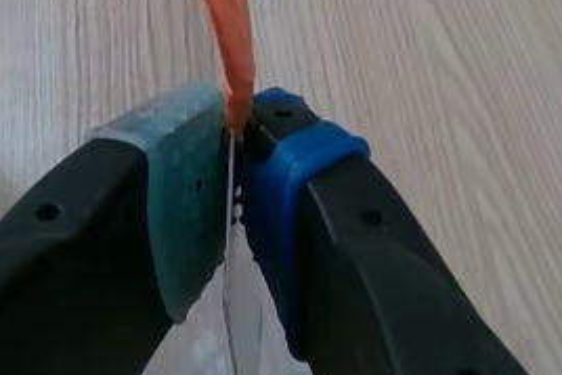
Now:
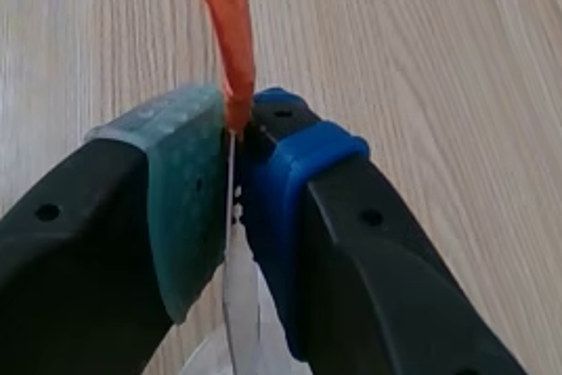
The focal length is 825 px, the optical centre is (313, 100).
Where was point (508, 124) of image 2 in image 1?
[543, 28]
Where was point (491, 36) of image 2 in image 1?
out of view
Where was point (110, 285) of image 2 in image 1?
on the gripper
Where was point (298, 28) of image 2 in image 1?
out of view
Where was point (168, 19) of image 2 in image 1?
out of view
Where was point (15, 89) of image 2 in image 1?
out of view
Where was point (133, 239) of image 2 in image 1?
on the gripper
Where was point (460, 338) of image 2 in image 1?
on the gripper
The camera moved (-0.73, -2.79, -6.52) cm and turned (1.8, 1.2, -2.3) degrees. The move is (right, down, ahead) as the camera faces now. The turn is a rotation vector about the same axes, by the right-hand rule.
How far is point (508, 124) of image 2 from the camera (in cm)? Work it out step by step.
Match in image 1: (543, 28)
Lens distortion: small
Without the rotation = (543, 28) rotated by (-1.8, -1.2, 2.3) degrees = (526, 63)
Parallax in y = 63 - 124 = -61 px
Pixels from centre = 63 - 100 = -37 px
Depth = (focal length * move down - pixels from centre * move ahead) / parallax = (825 * (-2.79) - (-37) * (-6.52)) / (-61) = (-2301.75 - 241.24) / (-61) = -2542.99 / (-61) = 41.7 cm
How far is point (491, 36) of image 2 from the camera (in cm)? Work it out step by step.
Match in image 1: out of view, so can't triangulate
Depth ~ 45.0 cm
